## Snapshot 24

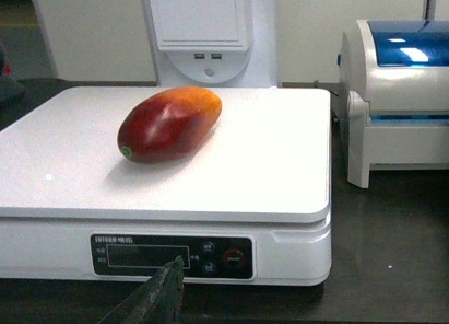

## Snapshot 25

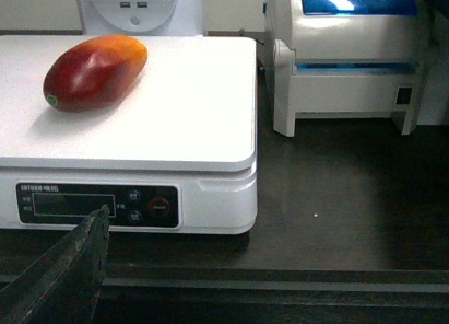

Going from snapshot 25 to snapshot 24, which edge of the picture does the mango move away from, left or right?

left

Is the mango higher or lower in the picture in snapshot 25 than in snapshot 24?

higher

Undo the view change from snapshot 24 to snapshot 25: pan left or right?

left

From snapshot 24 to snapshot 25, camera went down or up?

down

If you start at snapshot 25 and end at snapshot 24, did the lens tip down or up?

up

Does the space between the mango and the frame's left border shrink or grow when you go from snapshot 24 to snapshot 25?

shrink

